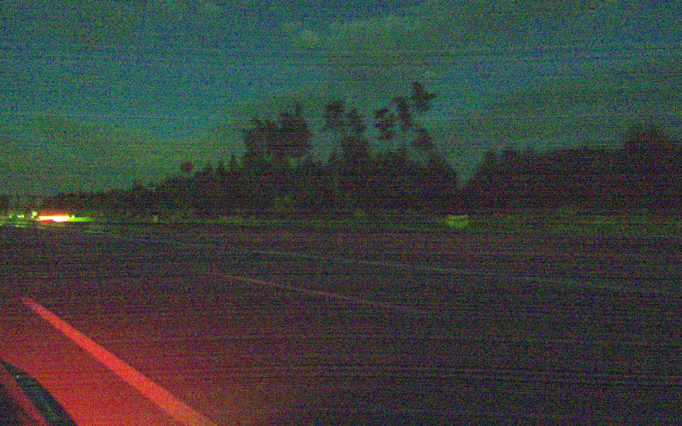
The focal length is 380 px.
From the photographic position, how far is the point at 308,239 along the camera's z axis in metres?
14.2

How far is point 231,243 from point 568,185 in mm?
42919

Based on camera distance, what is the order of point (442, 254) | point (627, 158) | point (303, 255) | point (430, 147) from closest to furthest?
point (442, 254) < point (303, 255) < point (627, 158) < point (430, 147)

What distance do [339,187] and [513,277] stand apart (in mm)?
70722

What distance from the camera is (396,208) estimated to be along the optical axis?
2616 inches

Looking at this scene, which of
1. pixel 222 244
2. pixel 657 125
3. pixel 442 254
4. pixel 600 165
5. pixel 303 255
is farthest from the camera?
pixel 657 125

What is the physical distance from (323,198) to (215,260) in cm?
6410

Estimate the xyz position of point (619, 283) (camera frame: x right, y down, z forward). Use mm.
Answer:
(5292, 1303, 7221)

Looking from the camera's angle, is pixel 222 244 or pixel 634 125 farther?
pixel 634 125

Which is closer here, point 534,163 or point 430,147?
point 534,163

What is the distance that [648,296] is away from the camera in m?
6.11

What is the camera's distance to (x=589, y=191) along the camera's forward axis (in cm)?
5079

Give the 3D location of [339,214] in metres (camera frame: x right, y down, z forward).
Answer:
(-0.18, 0.20, 68.93)

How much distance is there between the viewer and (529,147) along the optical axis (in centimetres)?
7821

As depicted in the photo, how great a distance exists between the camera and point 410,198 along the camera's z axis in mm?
65950

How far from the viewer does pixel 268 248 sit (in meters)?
15.5

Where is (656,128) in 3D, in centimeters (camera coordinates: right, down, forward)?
(4854, -1264, 5797)

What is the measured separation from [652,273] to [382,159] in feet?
229

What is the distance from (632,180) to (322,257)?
4774 centimetres

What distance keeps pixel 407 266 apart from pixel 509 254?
251 centimetres

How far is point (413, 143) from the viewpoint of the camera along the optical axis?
77150mm

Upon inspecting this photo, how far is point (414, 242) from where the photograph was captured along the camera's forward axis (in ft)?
36.8

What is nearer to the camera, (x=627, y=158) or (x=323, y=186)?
(x=627, y=158)
